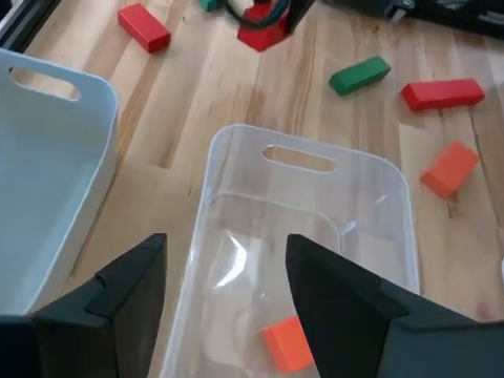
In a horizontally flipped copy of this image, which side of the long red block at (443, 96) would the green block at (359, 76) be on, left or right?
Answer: right
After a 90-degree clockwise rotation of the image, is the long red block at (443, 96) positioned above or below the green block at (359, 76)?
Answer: below
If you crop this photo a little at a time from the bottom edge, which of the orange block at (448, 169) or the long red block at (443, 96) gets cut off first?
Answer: the orange block
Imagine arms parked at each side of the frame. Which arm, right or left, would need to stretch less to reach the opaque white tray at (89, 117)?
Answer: left
